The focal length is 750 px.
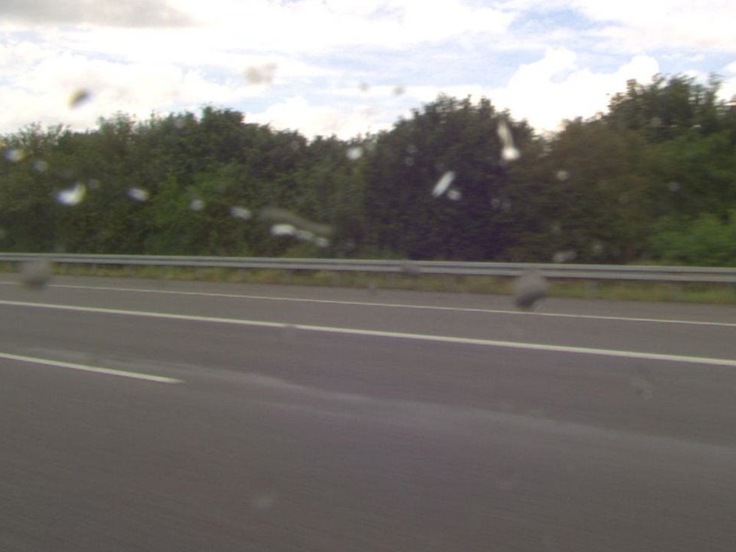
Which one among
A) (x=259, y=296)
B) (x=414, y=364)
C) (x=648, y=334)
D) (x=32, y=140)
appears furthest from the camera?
(x=32, y=140)

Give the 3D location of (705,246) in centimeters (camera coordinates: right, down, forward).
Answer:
(1140, -93, 2425)

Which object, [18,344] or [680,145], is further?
[680,145]

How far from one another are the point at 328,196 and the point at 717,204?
17.1 meters

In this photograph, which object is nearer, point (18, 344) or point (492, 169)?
point (18, 344)

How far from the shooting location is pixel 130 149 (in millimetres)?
46707

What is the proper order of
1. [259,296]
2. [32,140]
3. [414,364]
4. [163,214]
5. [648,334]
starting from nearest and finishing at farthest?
1. [414,364]
2. [648,334]
3. [259,296]
4. [163,214]
5. [32,140]

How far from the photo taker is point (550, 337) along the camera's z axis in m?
10.4

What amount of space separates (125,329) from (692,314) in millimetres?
9708

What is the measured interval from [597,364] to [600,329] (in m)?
3.04

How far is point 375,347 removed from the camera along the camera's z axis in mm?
9865

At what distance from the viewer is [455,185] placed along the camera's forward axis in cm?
2992

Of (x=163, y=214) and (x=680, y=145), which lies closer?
(x=680, y=145)

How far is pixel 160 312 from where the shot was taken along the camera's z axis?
14387mm

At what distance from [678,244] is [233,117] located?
28.8m

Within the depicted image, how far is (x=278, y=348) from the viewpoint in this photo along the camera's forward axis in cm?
988

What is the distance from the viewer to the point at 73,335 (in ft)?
37.7

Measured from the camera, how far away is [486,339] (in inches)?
407

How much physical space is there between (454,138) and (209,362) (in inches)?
885

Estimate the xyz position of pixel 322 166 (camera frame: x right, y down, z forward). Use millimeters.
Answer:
(-2461, -5900, 41622)

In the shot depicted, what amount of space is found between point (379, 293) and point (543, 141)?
13028 millimetres

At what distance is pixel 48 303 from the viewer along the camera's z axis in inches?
653

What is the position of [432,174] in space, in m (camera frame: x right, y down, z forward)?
(2.65, -3.98, 30.11)
